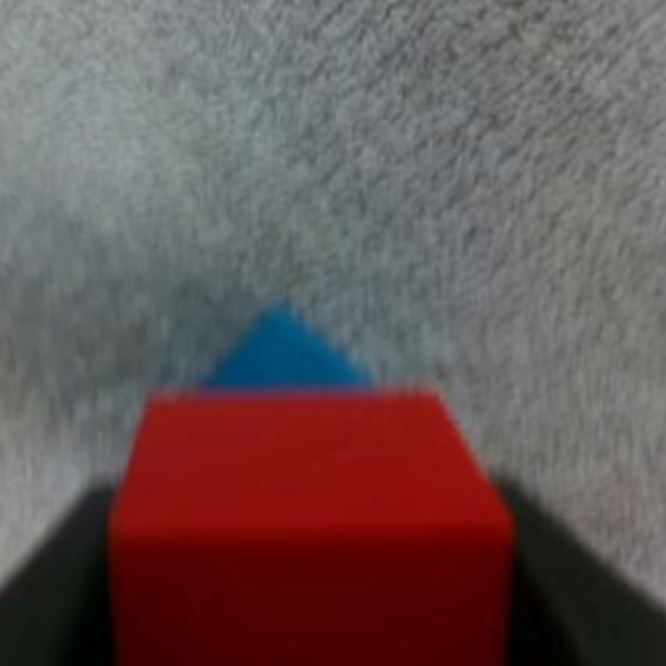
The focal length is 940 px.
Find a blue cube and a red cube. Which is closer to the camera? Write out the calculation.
Blue cube: pixel (276, 356), depth ~ 18.4 cm
Red cube: pixel (310, 521), depth ~ 9.8 cm
Depths: 9.8 < 18.4
Closer: red cube
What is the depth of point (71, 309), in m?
0.19
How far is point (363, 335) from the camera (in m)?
0.18
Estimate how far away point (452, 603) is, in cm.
9.9
